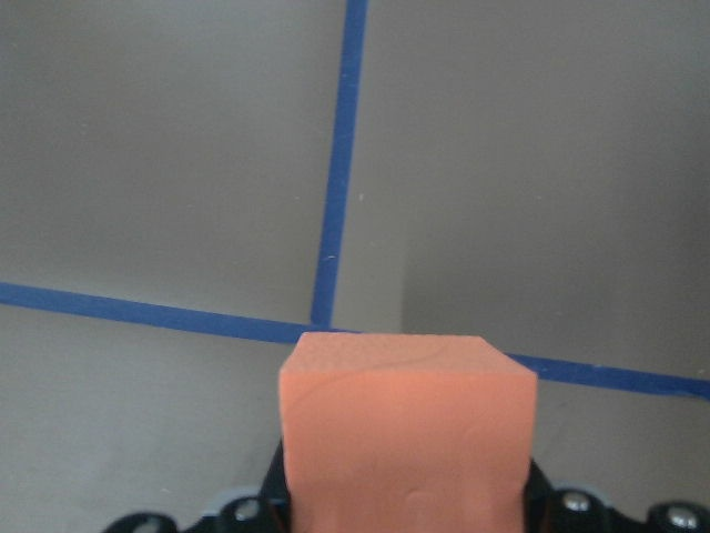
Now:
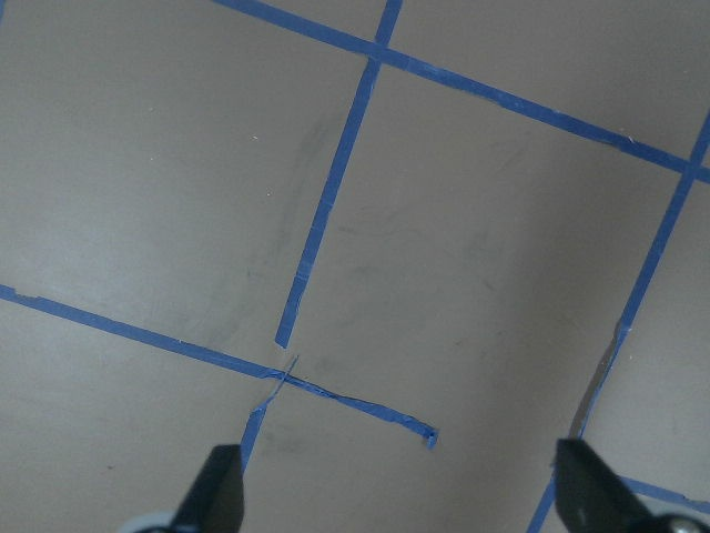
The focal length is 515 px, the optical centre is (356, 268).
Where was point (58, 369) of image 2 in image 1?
out of view
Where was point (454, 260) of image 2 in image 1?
out of view
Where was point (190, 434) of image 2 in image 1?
out of view
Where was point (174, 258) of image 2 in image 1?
out of view
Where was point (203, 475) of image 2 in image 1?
on the gripper
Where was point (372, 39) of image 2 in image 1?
[305, 317]
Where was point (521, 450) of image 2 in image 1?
out of view
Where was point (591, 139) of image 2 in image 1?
[658, 391]
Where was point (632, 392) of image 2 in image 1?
out of view
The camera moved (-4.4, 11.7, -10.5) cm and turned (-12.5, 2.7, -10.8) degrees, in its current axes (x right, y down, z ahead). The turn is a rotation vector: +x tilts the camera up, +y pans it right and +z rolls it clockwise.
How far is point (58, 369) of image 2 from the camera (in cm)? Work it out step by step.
Same point in image 1: out of view, so can't triangulate
Depth by eye: about 37.5 cm
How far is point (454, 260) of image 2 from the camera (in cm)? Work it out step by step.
Same point in image 1: out of view, so can't triangulate
Depth by eye: about 36.9 cm
